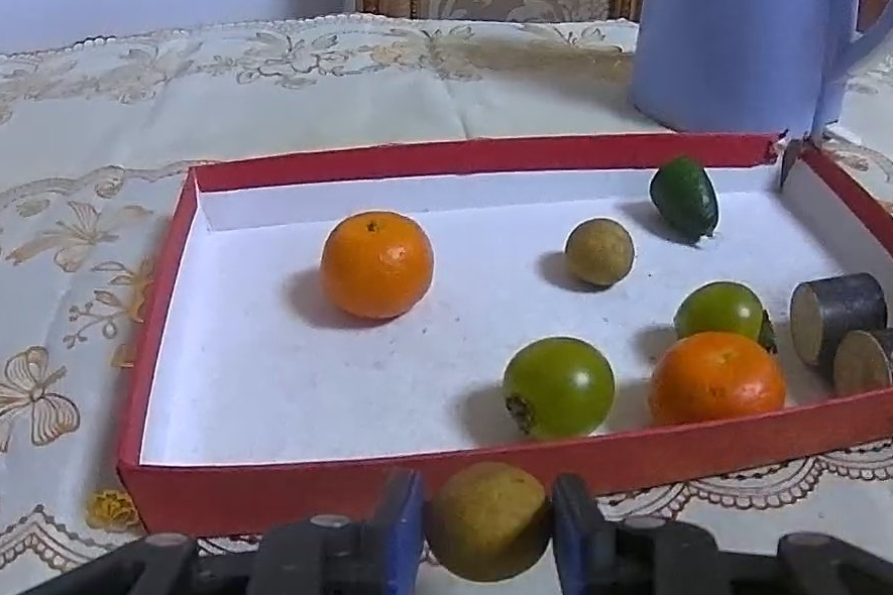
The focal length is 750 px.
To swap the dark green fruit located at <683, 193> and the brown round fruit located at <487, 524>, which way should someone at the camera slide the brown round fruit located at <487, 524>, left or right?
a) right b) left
a) right
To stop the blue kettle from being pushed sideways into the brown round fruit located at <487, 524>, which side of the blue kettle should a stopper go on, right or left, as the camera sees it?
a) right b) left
b) left
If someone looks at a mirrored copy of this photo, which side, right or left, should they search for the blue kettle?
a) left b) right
a) left
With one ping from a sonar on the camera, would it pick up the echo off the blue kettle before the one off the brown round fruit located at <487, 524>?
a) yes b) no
b) no
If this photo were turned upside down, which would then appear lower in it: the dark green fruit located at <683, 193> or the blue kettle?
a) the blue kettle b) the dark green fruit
a) the blue kettle
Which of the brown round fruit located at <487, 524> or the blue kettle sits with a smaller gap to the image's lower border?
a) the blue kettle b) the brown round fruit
b) the brown round fruit
